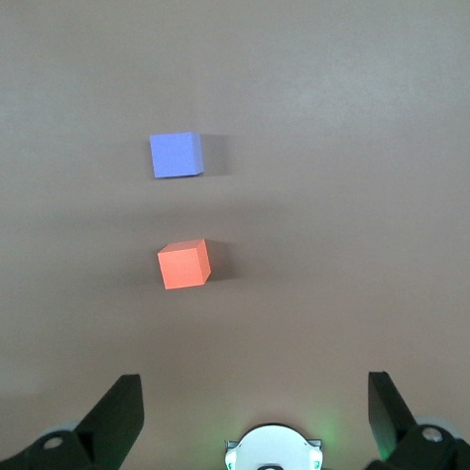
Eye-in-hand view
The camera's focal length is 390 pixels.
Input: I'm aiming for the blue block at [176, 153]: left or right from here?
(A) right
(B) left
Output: (B)
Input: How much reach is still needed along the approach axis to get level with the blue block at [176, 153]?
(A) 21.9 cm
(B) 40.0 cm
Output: (B)
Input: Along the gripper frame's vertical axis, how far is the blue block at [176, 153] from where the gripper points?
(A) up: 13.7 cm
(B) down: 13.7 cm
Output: (A)
